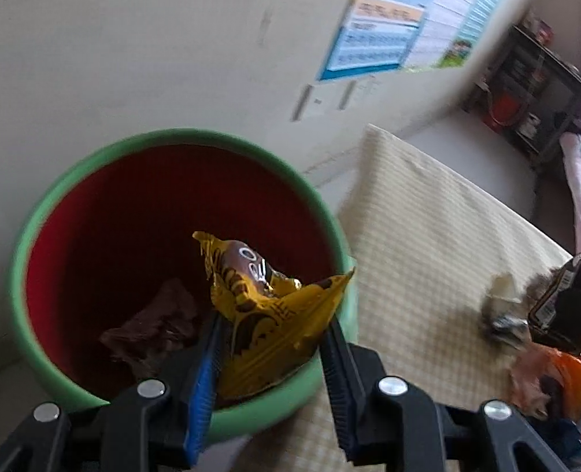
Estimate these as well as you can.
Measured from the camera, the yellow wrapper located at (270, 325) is 4 inches away.
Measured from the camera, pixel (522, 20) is 70 inches away.
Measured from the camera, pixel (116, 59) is 12 inches away.
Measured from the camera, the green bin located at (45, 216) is 9 inches away.
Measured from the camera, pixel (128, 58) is 13 inches away.
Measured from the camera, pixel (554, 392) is 10 inches away.
